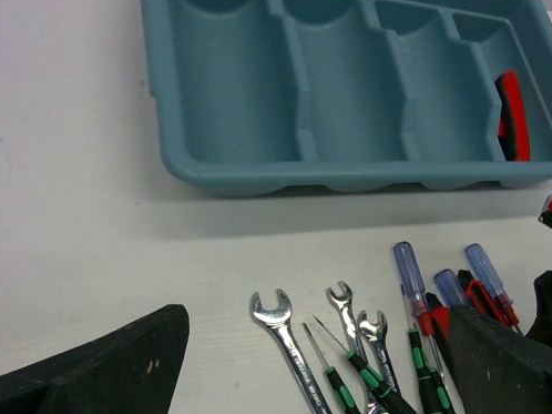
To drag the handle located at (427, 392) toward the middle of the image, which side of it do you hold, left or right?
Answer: left
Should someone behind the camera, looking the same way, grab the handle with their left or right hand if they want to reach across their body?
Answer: left
